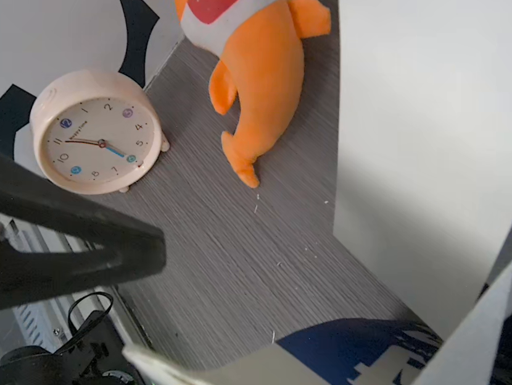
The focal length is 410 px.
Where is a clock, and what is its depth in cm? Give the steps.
Pixel: (97, 130)
Edges: (34, 154), (155, 110)
Span in pixels = sqrt((155 - 34)**2 + (154 - 110)**2) = 129 px
Real span ~ 12.1 cm
Depth = focal length * real span / span in pixels = 410 * 12.1 / 129 = 38.5 cm
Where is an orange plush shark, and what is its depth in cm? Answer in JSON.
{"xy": [250, 47], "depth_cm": 36.3}
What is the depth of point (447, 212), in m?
0.123
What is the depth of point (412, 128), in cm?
12.0
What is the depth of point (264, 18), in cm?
35.7
